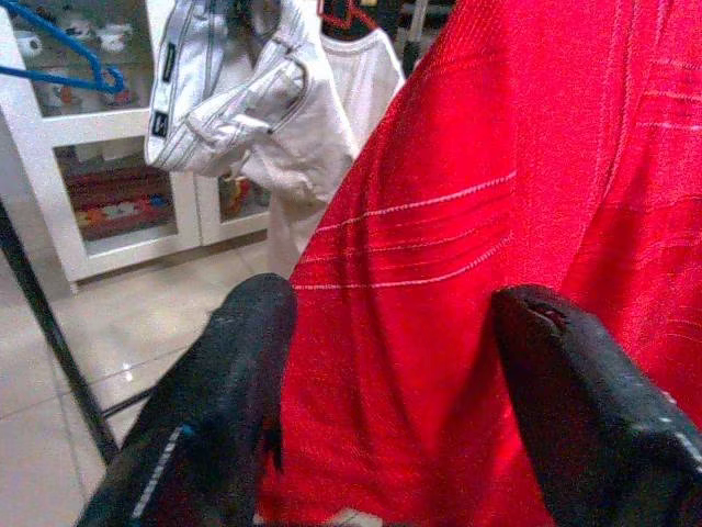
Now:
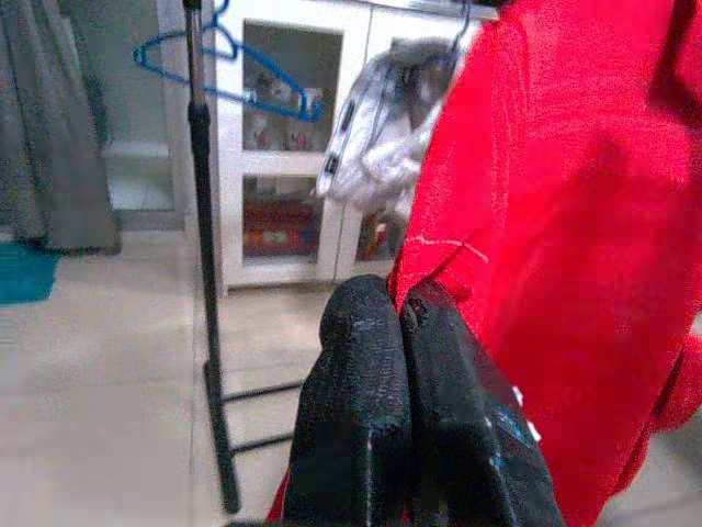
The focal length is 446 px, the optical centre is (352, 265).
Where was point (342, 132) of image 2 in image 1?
[165, 83]
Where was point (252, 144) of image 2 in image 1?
[56, 105]
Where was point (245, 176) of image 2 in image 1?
[55, 147]
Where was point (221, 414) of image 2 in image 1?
[105, 430]
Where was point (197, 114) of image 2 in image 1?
out of view
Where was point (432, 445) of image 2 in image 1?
on the gripper
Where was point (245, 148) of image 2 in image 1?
[45, 114]
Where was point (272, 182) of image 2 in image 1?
[96, 148]
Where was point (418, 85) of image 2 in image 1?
[252, 16]
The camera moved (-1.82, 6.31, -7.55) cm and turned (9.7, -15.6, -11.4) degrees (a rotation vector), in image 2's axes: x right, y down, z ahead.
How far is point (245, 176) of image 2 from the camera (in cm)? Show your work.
Same point in image 1: (55, 147)
Lens distortion: small
Corrected for the turn = (55, 147) rotated by (-9.7, 15.6, 11.4) degrees = (230, 197)
Parallax in y = 197 - 176 = 21 px
Pixels from centre = 197 - 265 = -68 px
Depth = (focal length · move down - pixels from centre · move ahead) / parallax = (446 · 6.31 - (-68) · (-7.55)) / 21 = (2814.26 - 513.4) / 21 = 2300.86 / 21 = 109.6 cm
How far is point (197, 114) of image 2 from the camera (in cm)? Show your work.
Same point in image 1: out of view, so can't triangulate
Estimated depth ≈ 63.9 cm
